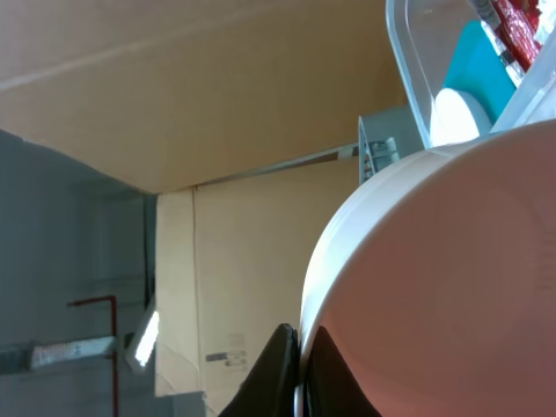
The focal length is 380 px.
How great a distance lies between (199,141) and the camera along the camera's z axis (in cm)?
87.8

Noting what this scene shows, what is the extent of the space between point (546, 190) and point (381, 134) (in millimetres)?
585

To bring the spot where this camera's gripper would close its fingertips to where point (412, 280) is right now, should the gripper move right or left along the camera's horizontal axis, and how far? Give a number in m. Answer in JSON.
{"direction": "right", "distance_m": 0.040}

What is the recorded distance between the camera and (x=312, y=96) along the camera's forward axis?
0.78m

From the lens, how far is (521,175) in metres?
0.11

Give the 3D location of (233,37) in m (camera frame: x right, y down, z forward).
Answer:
(-0.069, -0.270, 0.597)

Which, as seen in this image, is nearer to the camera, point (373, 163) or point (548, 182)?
point (548, 182)

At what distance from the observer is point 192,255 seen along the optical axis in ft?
3.87

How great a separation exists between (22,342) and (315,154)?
85.46 inches

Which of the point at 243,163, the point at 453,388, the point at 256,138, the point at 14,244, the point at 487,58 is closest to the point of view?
the point at 453,388

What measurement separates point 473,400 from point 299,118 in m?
0.77

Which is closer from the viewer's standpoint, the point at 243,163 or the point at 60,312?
the point at 243,163

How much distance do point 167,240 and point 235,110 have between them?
1.883 ft

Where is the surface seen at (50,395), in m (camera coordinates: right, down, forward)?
(-1.385, 1.143, 2.367)

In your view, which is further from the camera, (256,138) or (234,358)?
(234,358)

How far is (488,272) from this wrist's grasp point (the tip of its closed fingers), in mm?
76

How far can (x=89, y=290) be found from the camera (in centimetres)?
257.5

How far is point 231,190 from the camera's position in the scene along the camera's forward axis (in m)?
1.23

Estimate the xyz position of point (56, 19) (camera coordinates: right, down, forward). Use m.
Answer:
(-0.294, -0.252, 0.513)

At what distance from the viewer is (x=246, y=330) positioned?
1.11 meters

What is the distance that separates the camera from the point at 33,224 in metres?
2.41

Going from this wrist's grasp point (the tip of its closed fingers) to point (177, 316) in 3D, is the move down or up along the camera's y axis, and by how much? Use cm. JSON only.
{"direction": "down", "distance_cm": 28.4}

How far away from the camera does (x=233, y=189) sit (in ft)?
4.03

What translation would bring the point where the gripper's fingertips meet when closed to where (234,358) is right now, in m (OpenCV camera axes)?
(-0.128, 0.396, 0.993)

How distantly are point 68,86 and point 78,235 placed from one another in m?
2.27

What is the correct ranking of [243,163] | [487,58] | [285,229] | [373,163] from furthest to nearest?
[285,229]
[243,163]
[373,163]
[487,58]

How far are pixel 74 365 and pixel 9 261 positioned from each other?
30.13 inches
